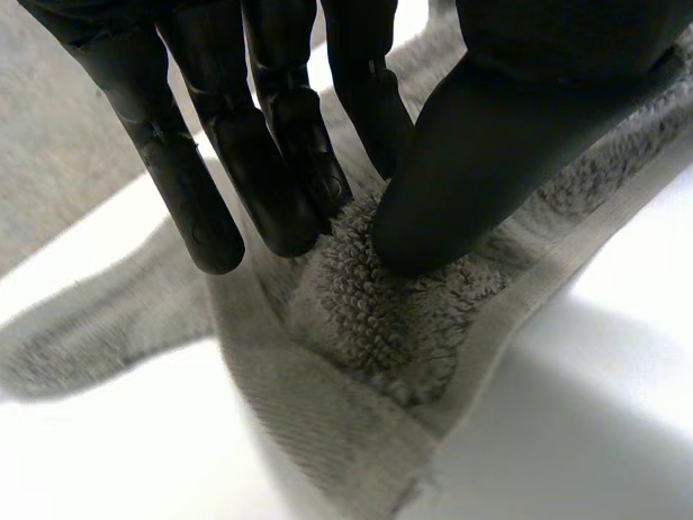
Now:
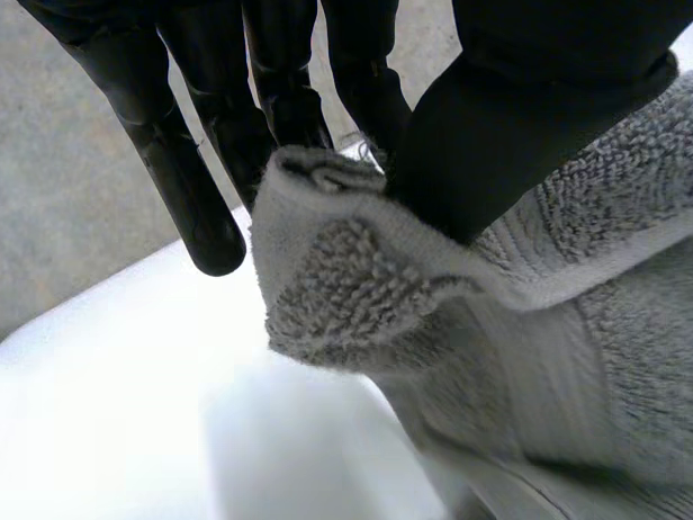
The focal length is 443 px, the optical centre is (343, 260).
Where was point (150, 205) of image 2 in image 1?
[53, 173]
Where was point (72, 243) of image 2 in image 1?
out of view
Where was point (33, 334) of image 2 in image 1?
out of view
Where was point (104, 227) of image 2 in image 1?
[3, 206]
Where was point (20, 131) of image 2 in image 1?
out of view
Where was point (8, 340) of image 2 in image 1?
out of view
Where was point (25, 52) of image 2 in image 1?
out of view
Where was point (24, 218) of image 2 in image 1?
out of view
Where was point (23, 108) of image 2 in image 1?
out of view
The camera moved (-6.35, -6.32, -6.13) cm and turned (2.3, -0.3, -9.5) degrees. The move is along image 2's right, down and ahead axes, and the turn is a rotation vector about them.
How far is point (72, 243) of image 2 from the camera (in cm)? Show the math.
Same point in image 1: out of view, so can't triangulate
Estimated depth ~ 56.1 cm
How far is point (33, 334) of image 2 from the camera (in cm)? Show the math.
Same point in image 1: out of view, so can't triangulate
Estimated depth ~ 53.2 cm
